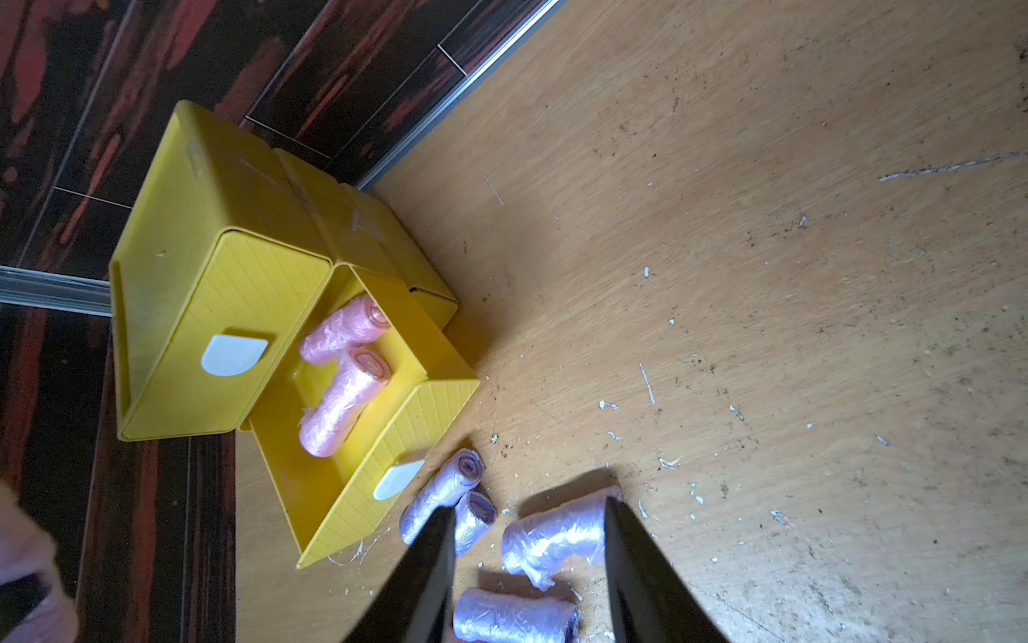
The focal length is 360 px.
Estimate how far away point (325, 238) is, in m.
0.296
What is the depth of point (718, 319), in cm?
27.3
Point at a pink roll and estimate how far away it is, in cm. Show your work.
Location: (362, 378)
Opposite edges: (304, 447), (375, 353)
Span in the image = √((375 − 304)² + (447 − 353)²) = 118 px
Physical span ≈ 10.3 cm
Distance from the camera = focal length × physical span ÷ span in the image = 360 × 10.3 ÷ 118 = 31.4 cm
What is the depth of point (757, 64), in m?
0.287
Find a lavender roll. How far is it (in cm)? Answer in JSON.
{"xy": [554, 534], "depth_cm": 28.0}
